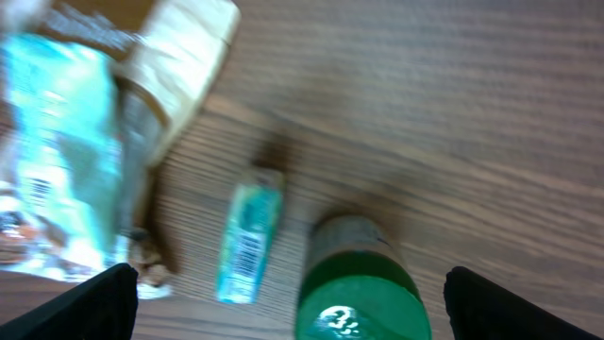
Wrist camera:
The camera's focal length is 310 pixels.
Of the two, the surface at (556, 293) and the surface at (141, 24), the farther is the surface at (556, 293).
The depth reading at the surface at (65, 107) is 0.15 m.
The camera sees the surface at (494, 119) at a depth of 0.20 m.
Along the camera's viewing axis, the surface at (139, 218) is 0.21 m out.
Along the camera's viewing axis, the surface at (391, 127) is 0.21 m out.
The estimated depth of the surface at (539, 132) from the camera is 0.20 m.
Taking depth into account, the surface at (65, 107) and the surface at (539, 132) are 0.28 m apart.
